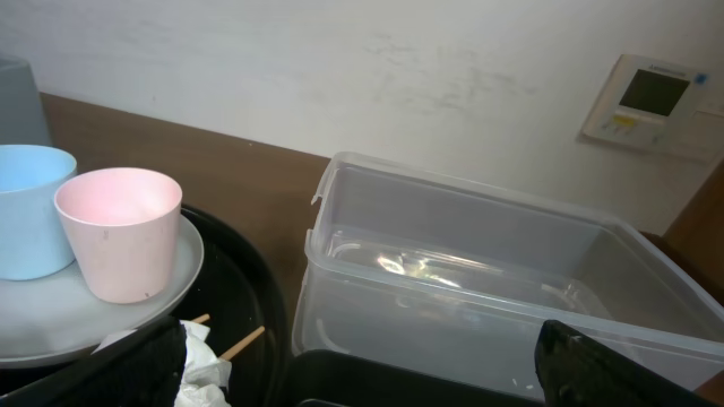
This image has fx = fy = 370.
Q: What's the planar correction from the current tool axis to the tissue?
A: left 8.9 cm and down 9.9 cm
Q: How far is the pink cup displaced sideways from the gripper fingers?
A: left 15.5 cm
